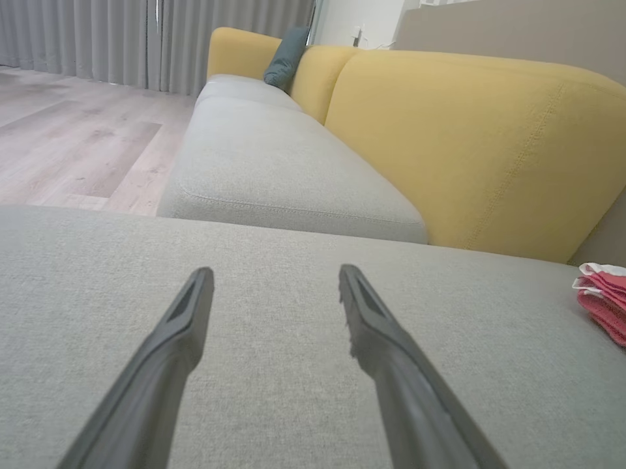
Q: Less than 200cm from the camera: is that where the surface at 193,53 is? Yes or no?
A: No.
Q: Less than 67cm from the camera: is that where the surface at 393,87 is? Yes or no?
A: No.
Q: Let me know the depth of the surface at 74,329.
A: 20.8cm.
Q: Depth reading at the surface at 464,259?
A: 48.8cm.
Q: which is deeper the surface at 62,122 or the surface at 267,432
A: The surface at 62,122.
